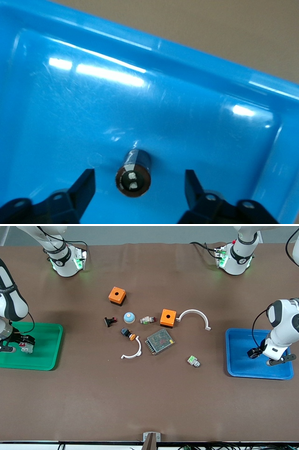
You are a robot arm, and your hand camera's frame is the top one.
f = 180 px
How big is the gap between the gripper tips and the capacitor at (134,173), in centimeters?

2.1 cm from the fingertips.

